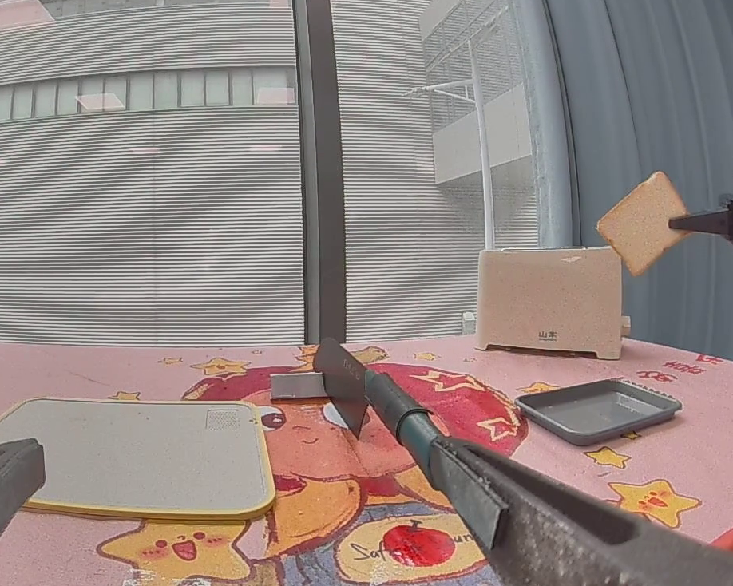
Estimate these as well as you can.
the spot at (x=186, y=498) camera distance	24.1 centimeters
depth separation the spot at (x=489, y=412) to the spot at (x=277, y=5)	57.3 centimeters
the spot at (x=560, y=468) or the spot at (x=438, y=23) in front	the spot at (x=560, y=468)
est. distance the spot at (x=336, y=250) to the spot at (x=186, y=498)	78.0 centimeters
